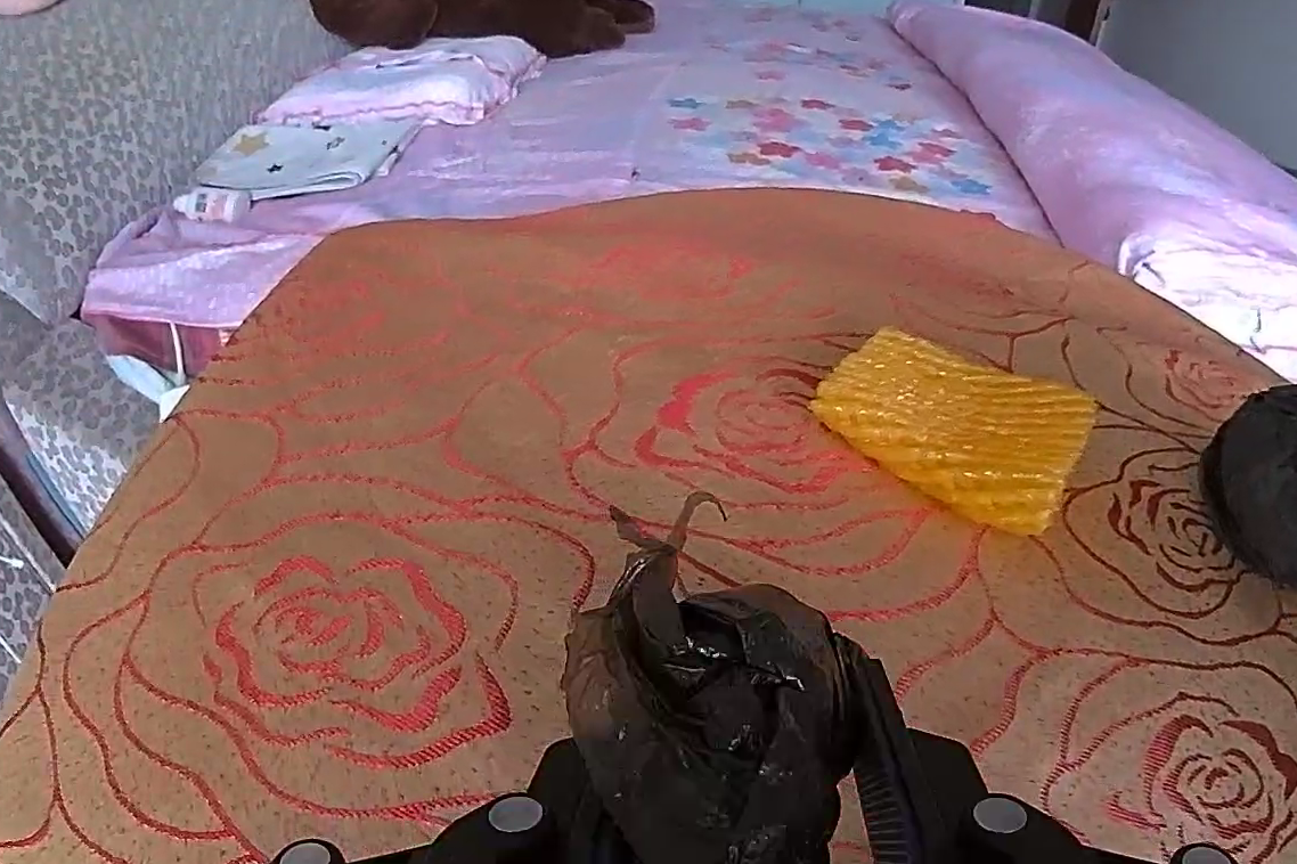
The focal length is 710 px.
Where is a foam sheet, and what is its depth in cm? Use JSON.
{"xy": [957, 428], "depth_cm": 19.9}
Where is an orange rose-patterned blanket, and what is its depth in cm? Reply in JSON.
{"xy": [353, 462], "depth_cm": 18.1}
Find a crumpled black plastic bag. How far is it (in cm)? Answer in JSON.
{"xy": [718, 781], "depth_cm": 7.8}
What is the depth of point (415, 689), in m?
0.142
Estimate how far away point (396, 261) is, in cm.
25.3
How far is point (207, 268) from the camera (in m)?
0.511
